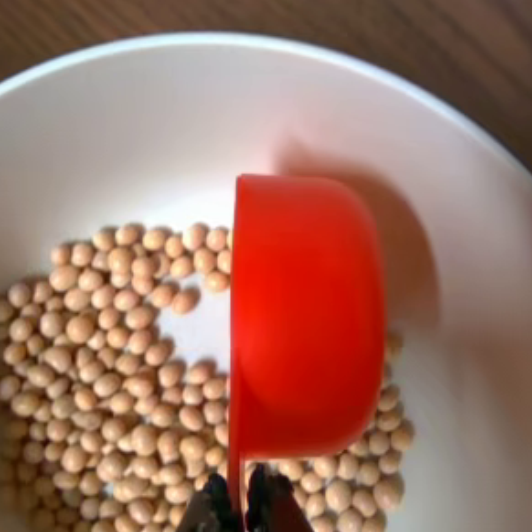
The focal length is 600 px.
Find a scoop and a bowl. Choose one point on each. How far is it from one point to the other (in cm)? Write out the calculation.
Scoop: pixel (309, 278), depth ≈ 10.4 cm
Bowl: pixel (114, 139), depth ≈ 13.7 cm
Gap across the image ≈ 5.3 cm
Depth gap = 13.7 − 10.4 = 3.3 cm
Distance = √(gap across the image² + depth gap²) = √(5.3² + 3.3²) = 6.2 cm
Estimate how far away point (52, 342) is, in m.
0.171
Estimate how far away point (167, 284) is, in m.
0.173
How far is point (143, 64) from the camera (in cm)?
11.8
